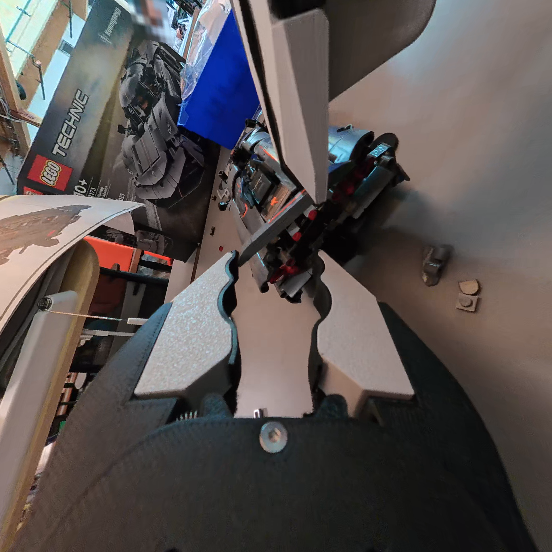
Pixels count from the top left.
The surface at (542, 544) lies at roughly 87 millimeters from the camera.
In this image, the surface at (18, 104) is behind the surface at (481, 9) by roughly 4163 millimeters.
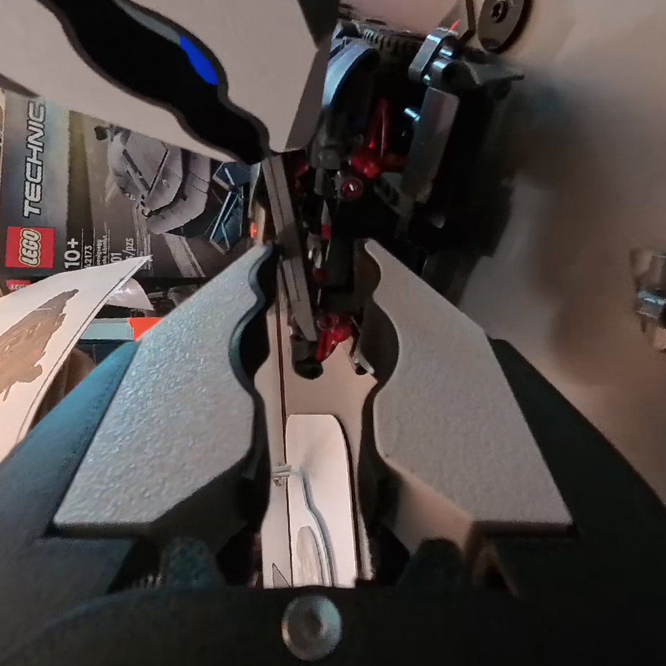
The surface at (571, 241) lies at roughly 137 millimeters from the camera.
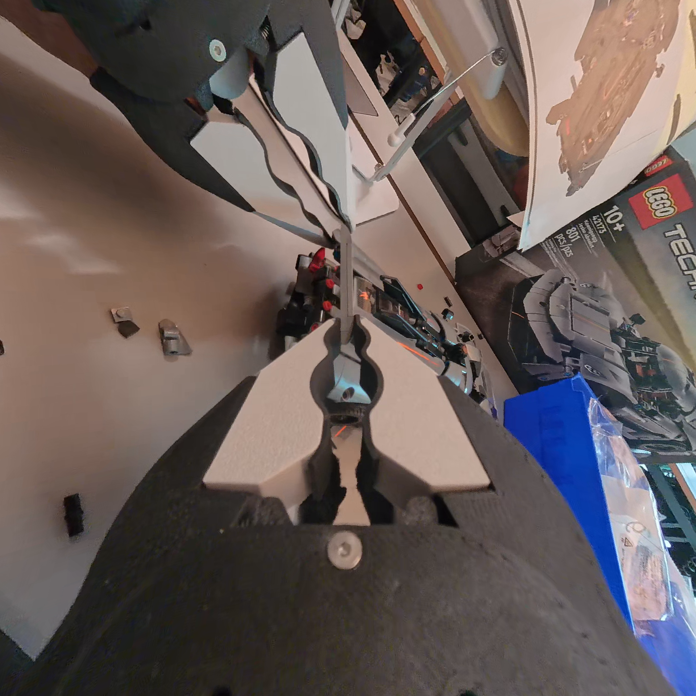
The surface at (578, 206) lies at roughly 292 millimeters from the camera.
